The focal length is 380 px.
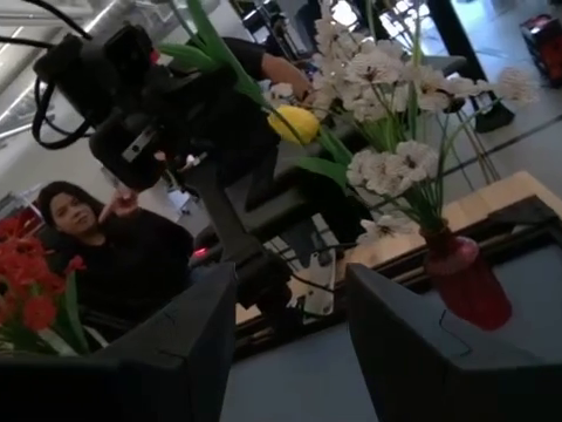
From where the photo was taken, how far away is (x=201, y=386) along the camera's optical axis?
72 mm

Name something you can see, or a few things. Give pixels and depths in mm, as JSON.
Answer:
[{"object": "table", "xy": [342, 373], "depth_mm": 473}]

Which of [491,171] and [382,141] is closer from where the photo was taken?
[382,141]

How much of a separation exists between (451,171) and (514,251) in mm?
2172

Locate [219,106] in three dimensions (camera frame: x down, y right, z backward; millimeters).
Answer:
(-90, -53, -323)

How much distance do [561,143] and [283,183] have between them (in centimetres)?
194.8

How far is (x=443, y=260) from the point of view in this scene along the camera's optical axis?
39.9 centimetres

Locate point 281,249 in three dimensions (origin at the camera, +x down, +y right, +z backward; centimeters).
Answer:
(9.4, 0.0, -94.7)

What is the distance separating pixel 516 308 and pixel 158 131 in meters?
0.405

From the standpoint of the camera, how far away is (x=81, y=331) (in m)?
0.528

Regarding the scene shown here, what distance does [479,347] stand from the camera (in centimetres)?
6.3

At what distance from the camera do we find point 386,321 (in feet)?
0.271

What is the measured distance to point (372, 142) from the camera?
302 mm

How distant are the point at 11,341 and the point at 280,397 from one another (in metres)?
0.342

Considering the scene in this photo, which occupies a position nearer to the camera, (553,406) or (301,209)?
(553,406)

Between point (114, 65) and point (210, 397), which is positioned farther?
point (114, 65)

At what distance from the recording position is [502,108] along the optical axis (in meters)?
2.700

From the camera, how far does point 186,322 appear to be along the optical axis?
0.225ft
